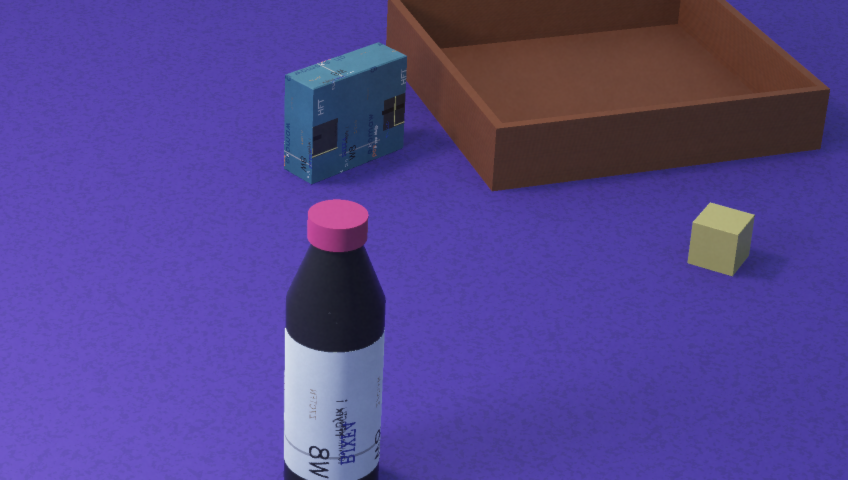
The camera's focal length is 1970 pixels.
distance from camera to the tray at (599, 74)? -> 151 centimetres
The bottle at (334, 351) is how far from the camera? -> 99 centimetres
i need the depth for the box at (344, 112) -> 134 centimetres
how far behind the spot at pixel (396, 355), depth-wise, is the spot at pixel (183, 93)? -> 29 centimetres
